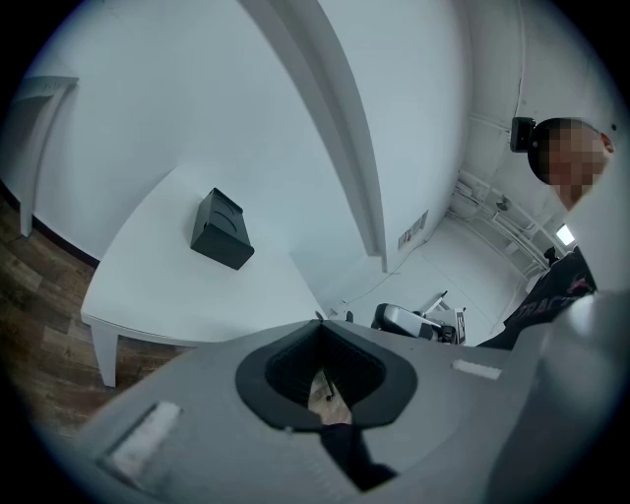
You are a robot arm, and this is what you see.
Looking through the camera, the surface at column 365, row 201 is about 101.5 centimetres away.
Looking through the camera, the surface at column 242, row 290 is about 34.0 centimetres away.
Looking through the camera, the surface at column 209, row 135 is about 39.0 centimetres away.
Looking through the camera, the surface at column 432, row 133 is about 67.5 centimetres away.
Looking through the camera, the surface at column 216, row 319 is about 21.9 centimetres away.
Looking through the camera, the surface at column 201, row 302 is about 21.5 centimetres away.
